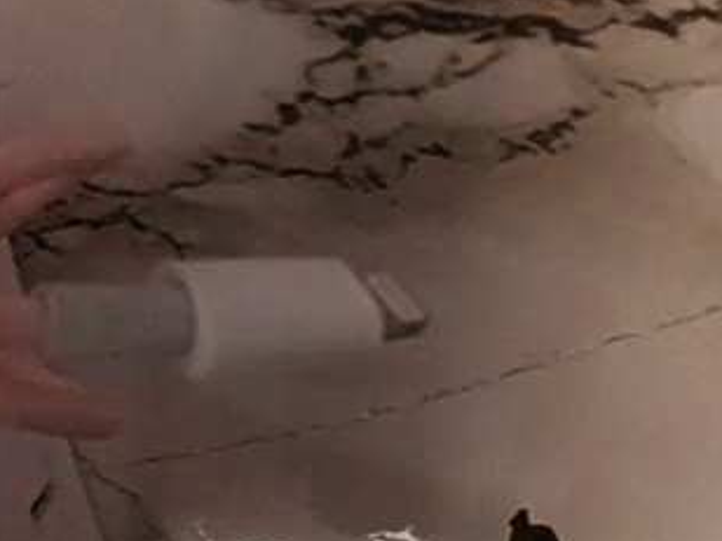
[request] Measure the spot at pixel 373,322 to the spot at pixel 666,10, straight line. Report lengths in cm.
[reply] About 5.6 centimetres
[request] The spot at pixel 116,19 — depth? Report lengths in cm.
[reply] About 9.4 centimetres
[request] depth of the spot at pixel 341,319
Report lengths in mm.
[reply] About 105 millimetres
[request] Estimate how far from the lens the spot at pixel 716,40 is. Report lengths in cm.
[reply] About 9.7 centimetres
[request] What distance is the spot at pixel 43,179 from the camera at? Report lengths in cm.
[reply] About 9.8 centimetres
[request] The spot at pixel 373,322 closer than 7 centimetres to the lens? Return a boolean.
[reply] False
